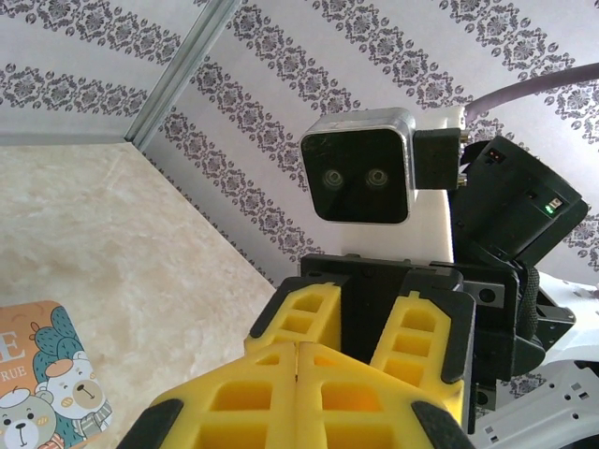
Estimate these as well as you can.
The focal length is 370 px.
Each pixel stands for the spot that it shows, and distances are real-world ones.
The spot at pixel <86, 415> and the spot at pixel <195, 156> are 61.8 cm apart.
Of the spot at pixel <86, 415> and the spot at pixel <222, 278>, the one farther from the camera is the spot at pixel <222, 278>.
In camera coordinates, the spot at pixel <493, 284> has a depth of 14.9 cm.
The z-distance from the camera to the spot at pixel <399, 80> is 66.5 cm.
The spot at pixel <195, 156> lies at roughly 82.1 cm from the camera.
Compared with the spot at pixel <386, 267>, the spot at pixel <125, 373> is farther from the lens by 25.9 cm.
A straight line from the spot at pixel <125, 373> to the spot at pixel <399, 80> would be 62.9 cm long.
